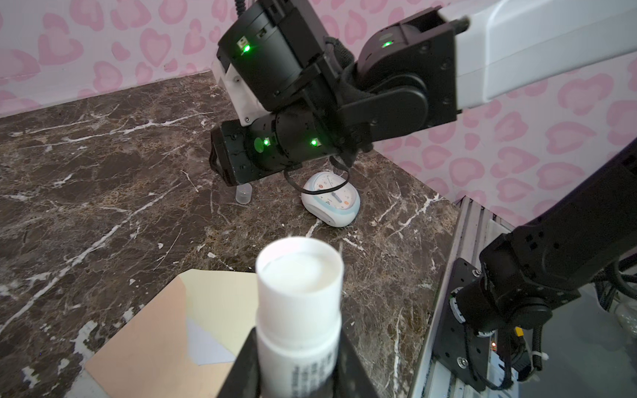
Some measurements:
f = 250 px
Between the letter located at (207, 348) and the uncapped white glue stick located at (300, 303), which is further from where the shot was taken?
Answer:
The letter
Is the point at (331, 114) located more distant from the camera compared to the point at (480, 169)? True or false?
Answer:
False
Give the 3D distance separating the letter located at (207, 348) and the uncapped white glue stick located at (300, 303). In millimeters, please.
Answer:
Around 274 millimeters
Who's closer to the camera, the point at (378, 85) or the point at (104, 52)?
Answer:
The point at (378, 85)
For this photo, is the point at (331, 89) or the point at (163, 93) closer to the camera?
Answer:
The point at (331, 89)
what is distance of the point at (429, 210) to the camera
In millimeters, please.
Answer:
Around 568 millimeters
